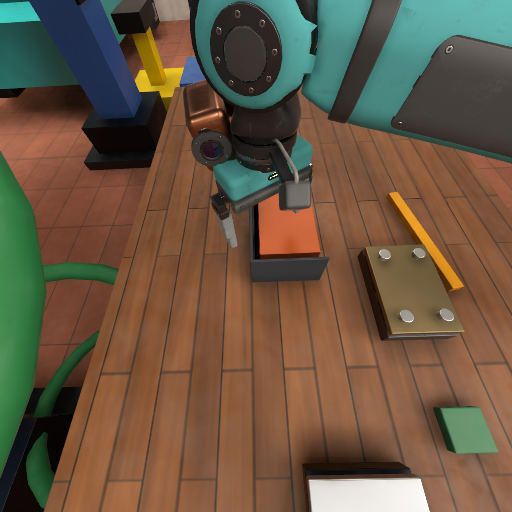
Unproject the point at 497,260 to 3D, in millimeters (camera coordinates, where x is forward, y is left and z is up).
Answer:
(449, -472, -9)

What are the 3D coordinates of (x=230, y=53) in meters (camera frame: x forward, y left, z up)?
(0.149, 0.016, 0.131)

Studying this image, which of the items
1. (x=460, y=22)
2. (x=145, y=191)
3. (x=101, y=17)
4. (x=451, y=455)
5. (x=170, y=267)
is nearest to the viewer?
(x=460, y=22)

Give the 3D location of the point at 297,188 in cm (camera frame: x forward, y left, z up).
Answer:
(19.6, -3.5, 5.8)

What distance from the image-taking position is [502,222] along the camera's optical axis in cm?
49.3

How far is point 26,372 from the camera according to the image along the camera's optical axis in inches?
8.59

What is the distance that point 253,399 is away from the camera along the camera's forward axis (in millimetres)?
351

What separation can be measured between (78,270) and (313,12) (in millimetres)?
854

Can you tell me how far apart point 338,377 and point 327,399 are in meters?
0.04

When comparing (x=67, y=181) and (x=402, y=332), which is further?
(x=67, y=181)

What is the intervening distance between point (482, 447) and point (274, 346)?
0.964ft

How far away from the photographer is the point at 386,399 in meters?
0.34

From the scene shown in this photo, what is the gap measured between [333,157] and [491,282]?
435 millimetres

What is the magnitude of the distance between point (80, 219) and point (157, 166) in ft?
4.75

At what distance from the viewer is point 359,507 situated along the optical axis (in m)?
0.26

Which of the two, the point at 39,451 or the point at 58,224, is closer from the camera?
the point at 39,451

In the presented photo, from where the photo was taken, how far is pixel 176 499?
0.30 metres

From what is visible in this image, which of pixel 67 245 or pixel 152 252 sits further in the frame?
pixel 67 245

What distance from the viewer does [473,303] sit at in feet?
1.34

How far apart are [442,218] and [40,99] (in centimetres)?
391.0

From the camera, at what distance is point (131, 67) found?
2913 mm

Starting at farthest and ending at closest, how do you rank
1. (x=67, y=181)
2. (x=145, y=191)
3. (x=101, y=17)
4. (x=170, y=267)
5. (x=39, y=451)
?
(x=67, y=181)
(x=101, y=17)
(x=39, y=451)
(x=145, y=191)
(x=170, y=267)

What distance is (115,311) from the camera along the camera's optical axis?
43.0 cm
